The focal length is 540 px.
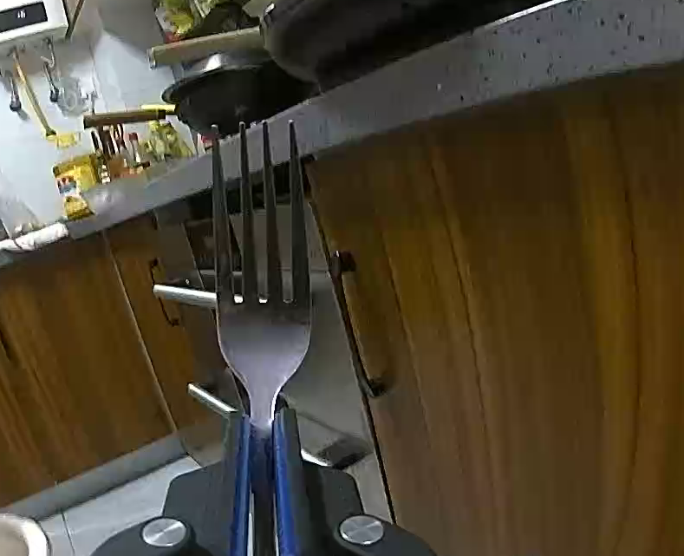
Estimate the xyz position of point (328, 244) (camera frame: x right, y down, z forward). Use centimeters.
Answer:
(-1.3, -3.4, 53.7)

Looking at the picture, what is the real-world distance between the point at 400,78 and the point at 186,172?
0.428m

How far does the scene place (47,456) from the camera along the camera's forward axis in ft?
4.266

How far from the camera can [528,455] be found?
1.309ft

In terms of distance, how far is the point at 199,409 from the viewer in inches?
48.07

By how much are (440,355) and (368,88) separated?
227mm

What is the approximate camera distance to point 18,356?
125.3 centimetres

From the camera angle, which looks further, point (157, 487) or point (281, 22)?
point (157, 487)

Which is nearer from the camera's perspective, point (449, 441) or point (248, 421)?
point (248, 421)

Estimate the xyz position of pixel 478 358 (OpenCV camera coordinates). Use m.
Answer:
(0.110, 0.063, 0.417)

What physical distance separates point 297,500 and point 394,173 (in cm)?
36.0

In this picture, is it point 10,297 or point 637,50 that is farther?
point 10,297

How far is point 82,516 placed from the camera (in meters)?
1.291

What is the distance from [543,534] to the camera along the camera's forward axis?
1.321ft

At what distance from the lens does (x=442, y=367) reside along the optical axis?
1.498ft

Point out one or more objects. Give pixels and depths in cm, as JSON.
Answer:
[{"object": "steel fork", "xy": [264, 341], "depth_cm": 12.8}]

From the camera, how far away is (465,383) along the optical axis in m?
0.438

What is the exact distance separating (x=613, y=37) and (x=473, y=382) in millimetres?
293
